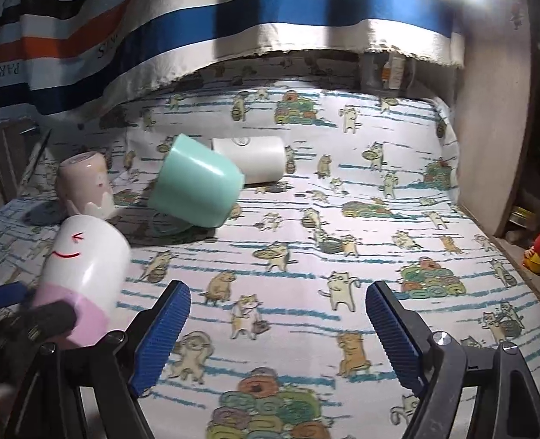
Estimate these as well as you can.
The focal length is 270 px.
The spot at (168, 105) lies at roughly 45.2 centimeters from the camera.
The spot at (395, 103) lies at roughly 40.3 centimeters from the camera.
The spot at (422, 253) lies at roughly 26.6 centimeters from the camera.
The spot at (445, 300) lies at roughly 20.1 centimeters from the camera.
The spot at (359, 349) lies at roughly 17.1 centimeters from the camera.
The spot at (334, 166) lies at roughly 45.1 centimeters from the camera.
